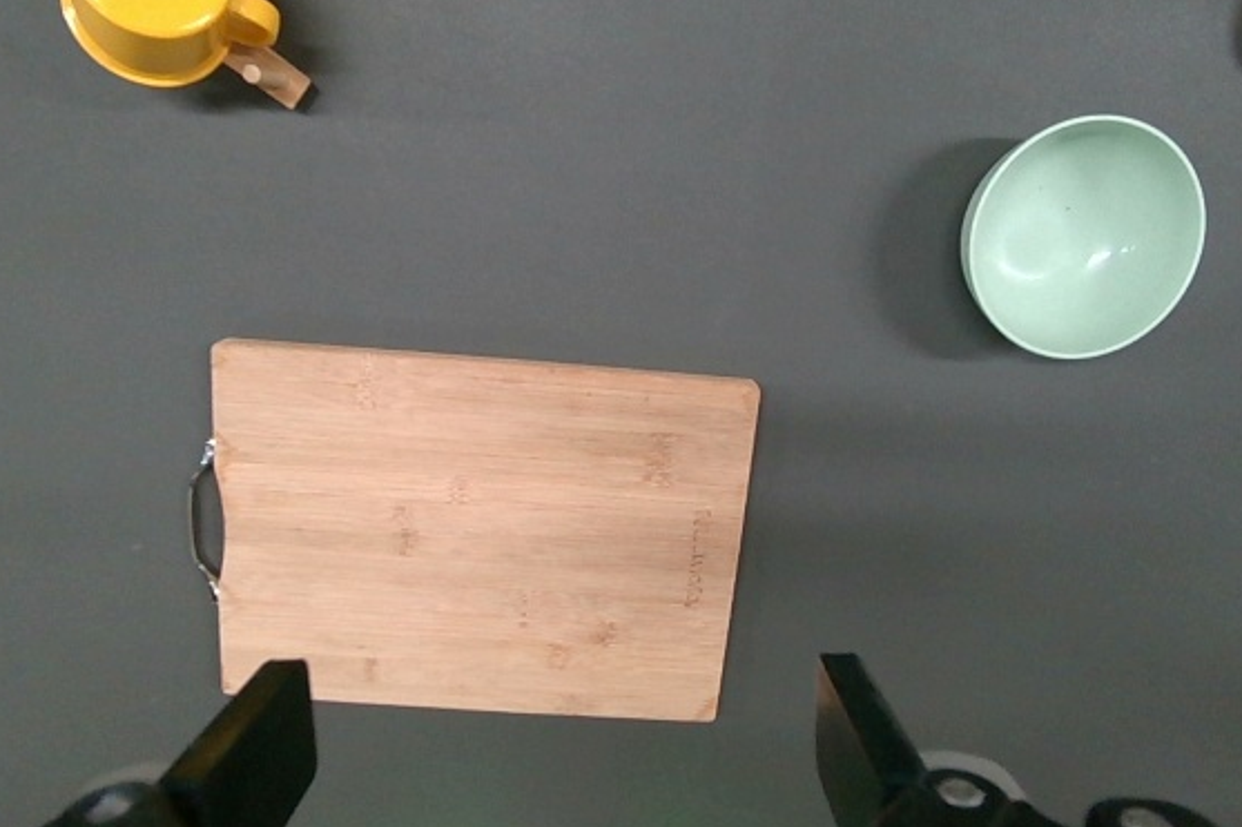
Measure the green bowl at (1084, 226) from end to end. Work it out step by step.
True size ≈ 13.2 cm
Edge pixels: (1024, 144), (1149, 331)
Size in pixels = √((1149 − 1024)² + (331 − 144)²) = 225 px
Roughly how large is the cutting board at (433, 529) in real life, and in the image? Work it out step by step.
True size ≈ 32.7 cm
Edge pixels: (224, 516), (738, 550)
Size in pixels = √((738 − 224)² + (550 − 516)²) = 515 px
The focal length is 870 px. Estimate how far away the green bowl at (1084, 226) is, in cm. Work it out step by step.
Distance from the camera = focal length × true size ÷ size in pixels = 870 × 13.2 ÷ 225 = 51.0 cm
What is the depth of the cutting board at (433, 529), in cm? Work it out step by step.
Distance from the camera = focal length × true size ÷ size in pixels = 870 × 32.7 ÷ 515 = 55.2 cm
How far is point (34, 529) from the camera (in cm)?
54.6
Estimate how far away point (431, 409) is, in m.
0.53
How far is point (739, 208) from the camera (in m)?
0.52
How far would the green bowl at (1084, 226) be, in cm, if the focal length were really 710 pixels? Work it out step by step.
Distance from the camera = focal length × true size ÷ size in pixels = 710 × 13.2 ÷ 225 = 41.7 cm
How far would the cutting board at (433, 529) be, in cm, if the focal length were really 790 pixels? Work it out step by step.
Distance from the camera = focal length × true size ÷ size in pixels = 790 × 32.7 ÷ 515 = 50.2 cm
